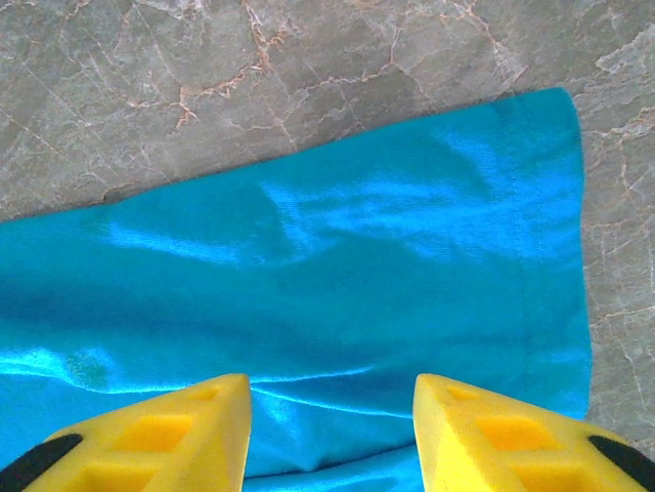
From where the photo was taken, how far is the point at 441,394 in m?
0.078

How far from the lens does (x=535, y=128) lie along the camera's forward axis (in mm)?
120

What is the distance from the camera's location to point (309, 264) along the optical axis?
0.461 feet

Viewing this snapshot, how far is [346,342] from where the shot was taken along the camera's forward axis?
151 millimetres

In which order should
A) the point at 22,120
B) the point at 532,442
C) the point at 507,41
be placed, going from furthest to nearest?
the point at 22,120 → the point at 507,41 → the point at 532,442

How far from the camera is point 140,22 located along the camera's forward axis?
12.3 centimetres

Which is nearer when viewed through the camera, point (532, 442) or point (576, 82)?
point (532, 442)

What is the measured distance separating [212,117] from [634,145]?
0.135 m

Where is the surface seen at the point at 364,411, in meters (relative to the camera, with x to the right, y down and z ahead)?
(0.013, 0.066, 0.156)

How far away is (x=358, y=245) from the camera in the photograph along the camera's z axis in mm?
138

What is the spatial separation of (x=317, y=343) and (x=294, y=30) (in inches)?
4.21

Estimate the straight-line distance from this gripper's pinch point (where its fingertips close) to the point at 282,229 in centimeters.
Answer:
6.0

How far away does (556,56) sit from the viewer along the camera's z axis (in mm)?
117

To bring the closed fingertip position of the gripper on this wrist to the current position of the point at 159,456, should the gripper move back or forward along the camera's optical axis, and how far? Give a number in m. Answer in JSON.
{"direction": "back", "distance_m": 0.035}

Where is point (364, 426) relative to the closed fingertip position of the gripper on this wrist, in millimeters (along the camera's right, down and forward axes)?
(14, 43, 75)

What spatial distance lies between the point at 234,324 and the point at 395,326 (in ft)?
0.196

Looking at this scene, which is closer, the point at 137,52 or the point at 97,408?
the point at 137,52

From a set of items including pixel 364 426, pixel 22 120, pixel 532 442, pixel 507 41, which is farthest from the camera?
pixel 364 426

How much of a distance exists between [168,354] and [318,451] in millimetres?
78

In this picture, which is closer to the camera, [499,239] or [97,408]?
[499,239]

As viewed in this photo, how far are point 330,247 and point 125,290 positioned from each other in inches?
3.08

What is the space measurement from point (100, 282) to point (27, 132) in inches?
2.28

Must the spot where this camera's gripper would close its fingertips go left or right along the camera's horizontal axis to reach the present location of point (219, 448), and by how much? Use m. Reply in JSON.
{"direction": "left", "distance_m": 0.020}

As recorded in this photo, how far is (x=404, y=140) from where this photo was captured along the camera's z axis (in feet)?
0.405

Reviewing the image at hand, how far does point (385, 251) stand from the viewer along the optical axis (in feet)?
0.454

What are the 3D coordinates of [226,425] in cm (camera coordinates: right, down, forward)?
(-2.0, 3.4, 7.4)

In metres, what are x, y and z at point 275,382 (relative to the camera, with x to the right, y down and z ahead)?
(-0.022, 0.055, 0.156)
